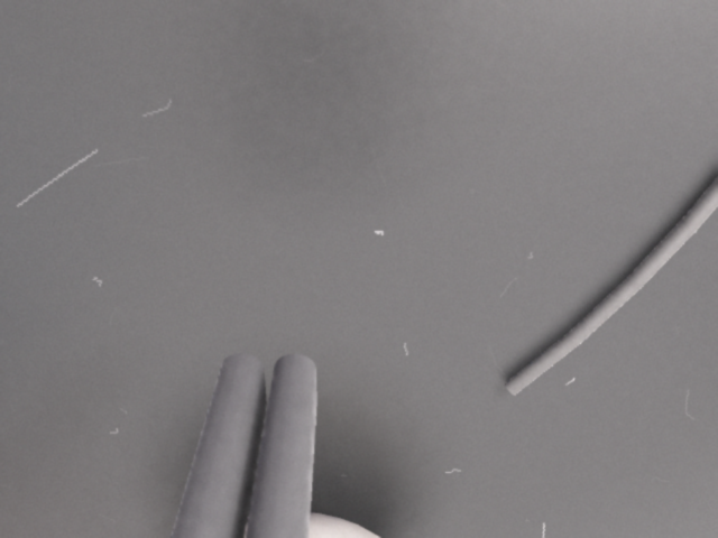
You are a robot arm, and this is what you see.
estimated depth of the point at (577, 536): 29 cm
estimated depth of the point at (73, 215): 19 cm
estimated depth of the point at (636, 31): 17 cm
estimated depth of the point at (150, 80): 17 cm
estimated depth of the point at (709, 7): 16 cm
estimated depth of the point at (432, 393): 24 cm
